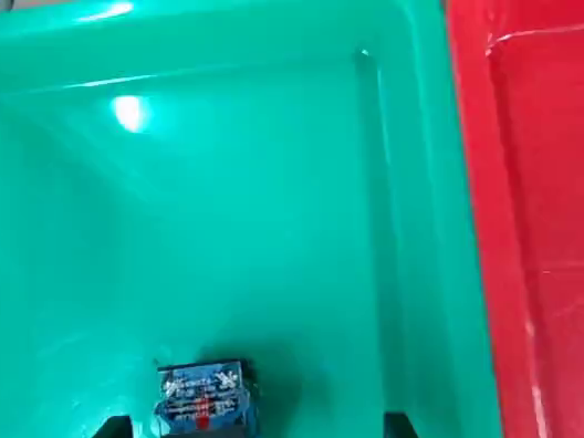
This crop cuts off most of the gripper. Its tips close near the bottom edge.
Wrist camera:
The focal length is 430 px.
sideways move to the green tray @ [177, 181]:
left 4 centimetres
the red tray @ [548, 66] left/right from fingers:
right 13 centimetres
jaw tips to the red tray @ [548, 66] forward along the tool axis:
6 centimetres
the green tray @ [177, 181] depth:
21 centimetres
